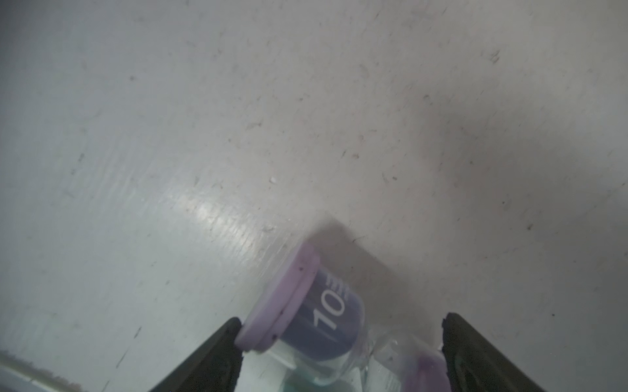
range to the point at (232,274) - 0.106 metres.
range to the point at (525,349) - 0.120 metres.
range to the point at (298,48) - 0.097 metres.
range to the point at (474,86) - 0.107 metres.
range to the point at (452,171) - 0.109 metres.
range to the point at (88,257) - 0.100 metres.
